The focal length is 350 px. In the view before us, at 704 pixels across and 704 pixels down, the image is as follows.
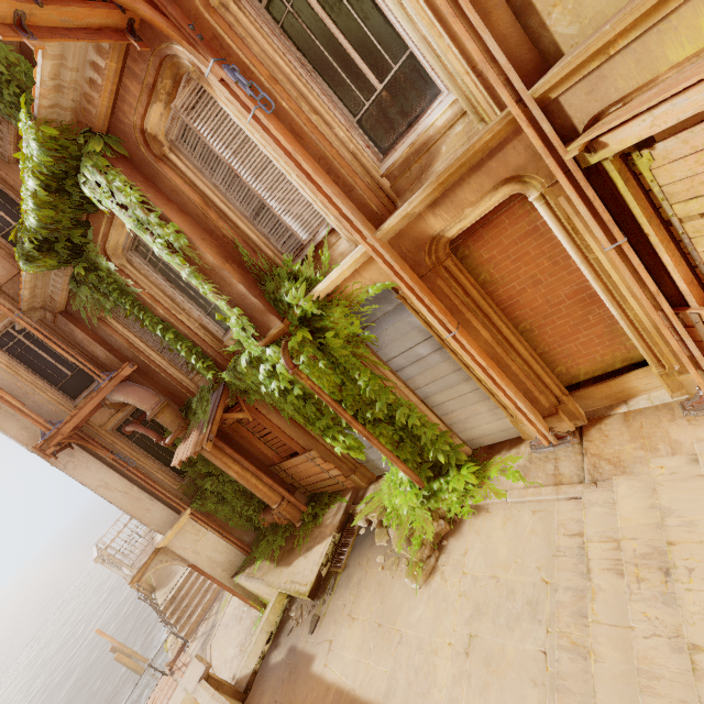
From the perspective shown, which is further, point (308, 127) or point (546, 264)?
point (546, 264)

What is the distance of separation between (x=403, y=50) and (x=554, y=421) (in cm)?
572

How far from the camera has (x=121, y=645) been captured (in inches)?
1176

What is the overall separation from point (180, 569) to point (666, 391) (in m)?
21.2

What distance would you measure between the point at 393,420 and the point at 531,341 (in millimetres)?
2910

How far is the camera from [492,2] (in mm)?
3260

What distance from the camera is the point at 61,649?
57.2m

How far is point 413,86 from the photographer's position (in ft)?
13.8

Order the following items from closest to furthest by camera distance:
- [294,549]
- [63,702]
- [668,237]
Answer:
1. [668,237]
2. [294,549]
3. [63,702]

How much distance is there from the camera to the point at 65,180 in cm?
568

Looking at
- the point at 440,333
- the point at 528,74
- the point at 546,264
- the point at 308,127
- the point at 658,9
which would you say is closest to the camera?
the point at 658,9

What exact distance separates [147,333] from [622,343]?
32.4 feet

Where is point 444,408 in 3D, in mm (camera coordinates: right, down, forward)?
(1840, 1122, 6969)

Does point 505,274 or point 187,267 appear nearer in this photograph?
point 505,274

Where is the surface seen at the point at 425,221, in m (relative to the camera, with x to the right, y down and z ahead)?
(0.96, -1.72, 4.63)

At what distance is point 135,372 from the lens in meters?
9.38

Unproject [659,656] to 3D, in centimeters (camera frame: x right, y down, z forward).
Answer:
(273, 270, 313)

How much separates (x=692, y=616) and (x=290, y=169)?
6318 mm

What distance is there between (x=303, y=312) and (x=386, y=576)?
5.27 metres

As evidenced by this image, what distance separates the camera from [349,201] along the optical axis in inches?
187

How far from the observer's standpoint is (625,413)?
553cm

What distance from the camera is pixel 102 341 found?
9211 mm
